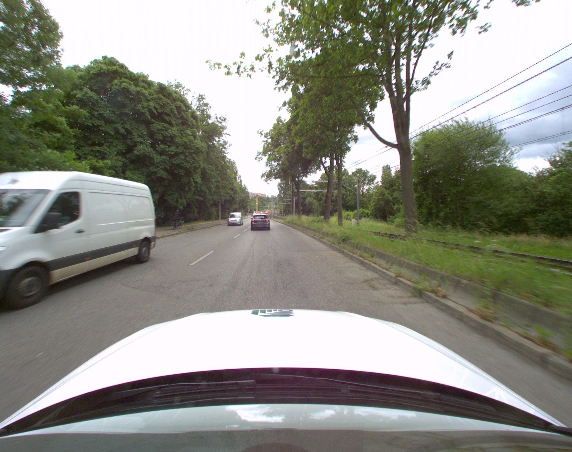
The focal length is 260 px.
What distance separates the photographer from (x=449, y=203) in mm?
30640

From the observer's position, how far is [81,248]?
5.32 m

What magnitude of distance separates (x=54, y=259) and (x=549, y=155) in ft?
90.4

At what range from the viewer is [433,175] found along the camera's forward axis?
94.7ft

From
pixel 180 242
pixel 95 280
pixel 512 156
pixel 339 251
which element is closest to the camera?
pixel 95 280

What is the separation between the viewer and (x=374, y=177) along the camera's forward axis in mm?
65092

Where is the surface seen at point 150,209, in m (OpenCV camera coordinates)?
(-4.68, -0.55, 8.47)

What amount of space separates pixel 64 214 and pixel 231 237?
1143 cm

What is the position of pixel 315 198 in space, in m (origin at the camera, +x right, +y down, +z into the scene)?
(7.76, -7.34, 69.35)

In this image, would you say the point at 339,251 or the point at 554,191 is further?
the point at 554,191

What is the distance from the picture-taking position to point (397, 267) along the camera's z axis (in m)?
6.00

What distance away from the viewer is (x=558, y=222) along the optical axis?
1695 centimetres

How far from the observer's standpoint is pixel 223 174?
144 ft

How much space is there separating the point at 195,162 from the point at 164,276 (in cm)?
1914

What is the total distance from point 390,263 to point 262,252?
4.75 metres

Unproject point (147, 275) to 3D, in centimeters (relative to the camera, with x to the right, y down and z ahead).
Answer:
(-343, 121, 618)

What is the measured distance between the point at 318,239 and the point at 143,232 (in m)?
9.00

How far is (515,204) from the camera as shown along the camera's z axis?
1991 centimetres

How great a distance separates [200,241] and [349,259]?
8.84m

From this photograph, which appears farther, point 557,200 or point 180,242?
point 557,200

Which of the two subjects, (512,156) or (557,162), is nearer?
(557,162)

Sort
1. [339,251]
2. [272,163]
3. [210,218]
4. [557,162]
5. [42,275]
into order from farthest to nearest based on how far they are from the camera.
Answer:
[210,218] > [272,163] > [557,162] > [339,251] > [42,275]

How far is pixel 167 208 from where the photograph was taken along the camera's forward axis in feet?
91.7
